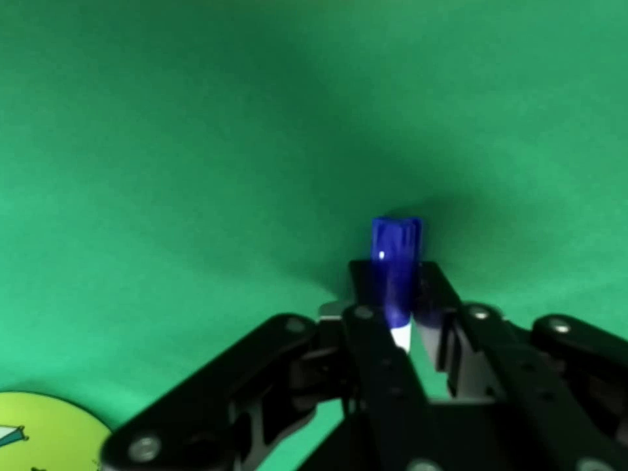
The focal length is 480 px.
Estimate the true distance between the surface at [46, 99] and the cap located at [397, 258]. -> Around 12.3 centimeters.
